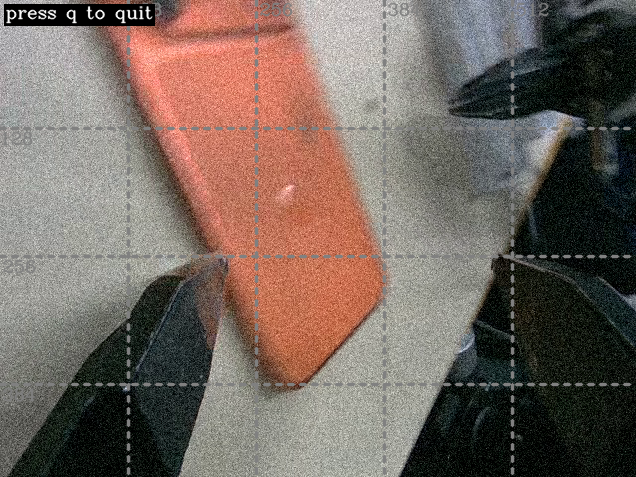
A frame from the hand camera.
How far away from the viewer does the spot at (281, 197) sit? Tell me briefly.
5.2 in.
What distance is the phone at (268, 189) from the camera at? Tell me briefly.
Looks like 5.0 in.
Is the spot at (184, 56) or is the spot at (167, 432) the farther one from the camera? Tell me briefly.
The spot at (184, 56).
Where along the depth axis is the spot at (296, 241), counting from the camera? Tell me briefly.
Depth: 5.3 in.
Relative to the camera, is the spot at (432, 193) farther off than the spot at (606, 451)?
Yes
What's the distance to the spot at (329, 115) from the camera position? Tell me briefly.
The camera is 6.0 in from the spot at (329, 115).
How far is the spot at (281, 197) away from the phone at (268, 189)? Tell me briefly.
~0.2 in
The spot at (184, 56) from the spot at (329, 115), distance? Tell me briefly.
That's roughly 2.4 in.
